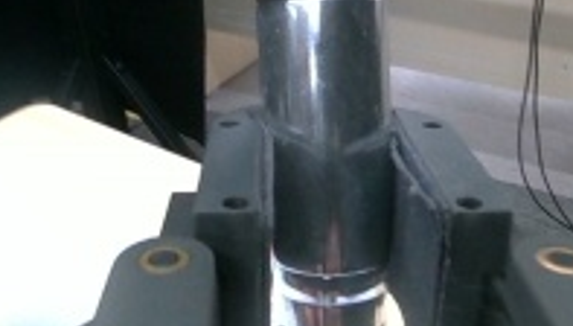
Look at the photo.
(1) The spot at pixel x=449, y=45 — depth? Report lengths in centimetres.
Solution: 140.9
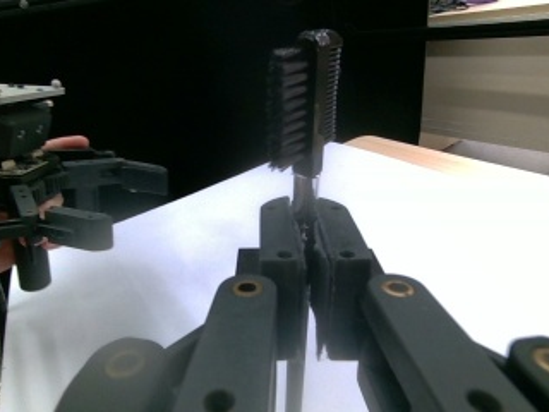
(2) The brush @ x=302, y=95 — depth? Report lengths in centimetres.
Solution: 8.3
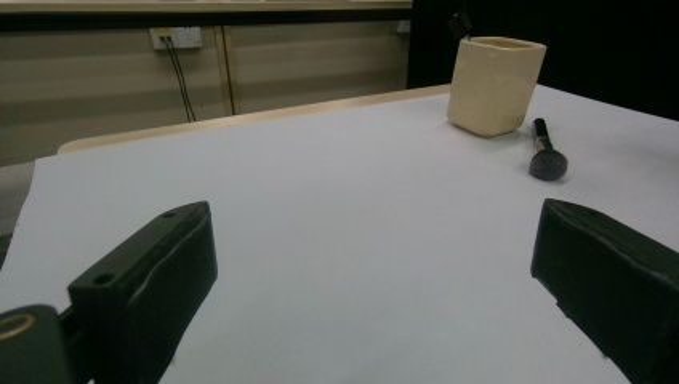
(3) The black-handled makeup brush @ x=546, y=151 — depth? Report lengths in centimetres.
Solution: 35.1
